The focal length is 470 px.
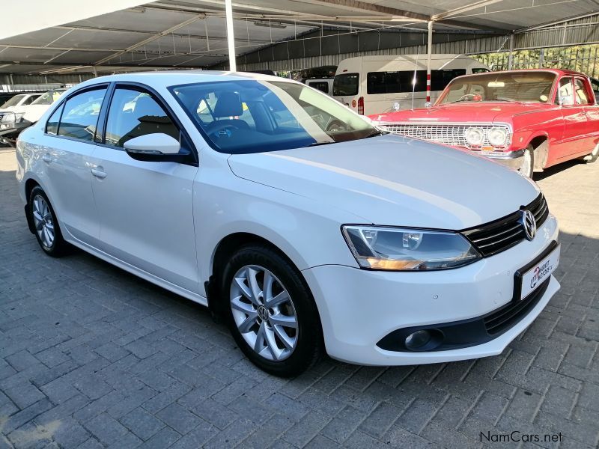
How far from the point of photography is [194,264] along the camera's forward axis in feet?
9.22

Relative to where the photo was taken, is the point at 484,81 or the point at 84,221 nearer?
the point at 84,221

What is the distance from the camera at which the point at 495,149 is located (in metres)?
5.61

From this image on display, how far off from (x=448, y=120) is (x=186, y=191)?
4.21m

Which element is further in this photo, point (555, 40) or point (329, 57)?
point (329, 57)

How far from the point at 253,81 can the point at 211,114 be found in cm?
62

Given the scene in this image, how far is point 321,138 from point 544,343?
1.82 m

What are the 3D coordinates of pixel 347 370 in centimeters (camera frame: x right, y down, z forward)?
(26, 81, 261)

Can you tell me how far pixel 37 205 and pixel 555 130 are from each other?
6.46 m

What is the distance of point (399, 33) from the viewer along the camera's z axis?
2177 cm

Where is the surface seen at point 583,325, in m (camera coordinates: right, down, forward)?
(1.78, 0.63, 2.95)

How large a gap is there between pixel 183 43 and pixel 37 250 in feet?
57.5

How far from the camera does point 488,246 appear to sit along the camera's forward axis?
2.15 m

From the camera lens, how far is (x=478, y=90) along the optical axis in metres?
7.27

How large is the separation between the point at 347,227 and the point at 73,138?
110 inches

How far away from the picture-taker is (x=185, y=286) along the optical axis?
2.93 m

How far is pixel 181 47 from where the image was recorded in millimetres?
21109

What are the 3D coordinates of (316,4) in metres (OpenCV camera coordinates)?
(0.37, -4.90, 10.48)

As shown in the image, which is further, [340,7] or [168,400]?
[340,7]

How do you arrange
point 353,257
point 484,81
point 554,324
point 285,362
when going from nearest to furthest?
point 353,257, point 285,362, point 554,324, point 484,81

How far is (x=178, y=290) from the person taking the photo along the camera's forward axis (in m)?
3.00

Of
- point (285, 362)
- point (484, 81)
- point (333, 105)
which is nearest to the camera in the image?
point (285, 362)

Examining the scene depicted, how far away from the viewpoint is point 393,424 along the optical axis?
218cm
